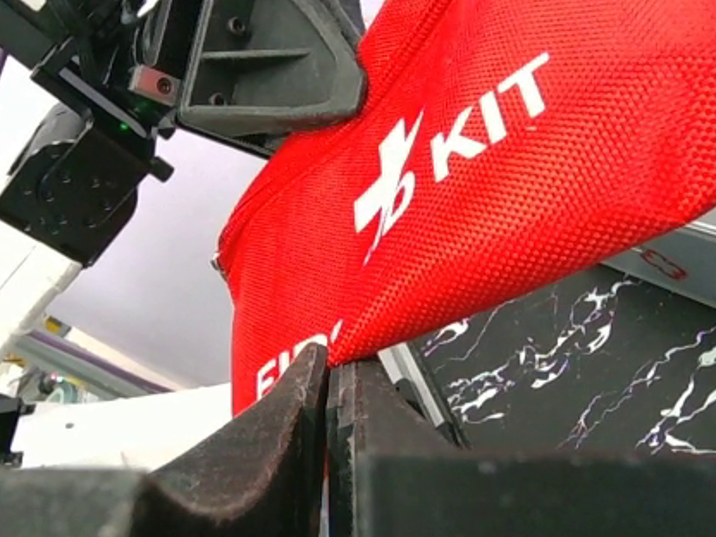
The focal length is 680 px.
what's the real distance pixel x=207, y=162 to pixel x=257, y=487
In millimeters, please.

676mm

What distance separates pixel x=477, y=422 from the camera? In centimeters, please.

55.9cm

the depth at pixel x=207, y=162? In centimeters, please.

71.4cm

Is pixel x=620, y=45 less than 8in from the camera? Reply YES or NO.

YES

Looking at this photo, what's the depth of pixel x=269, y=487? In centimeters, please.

6.9cm

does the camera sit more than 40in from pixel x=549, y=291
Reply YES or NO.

NO

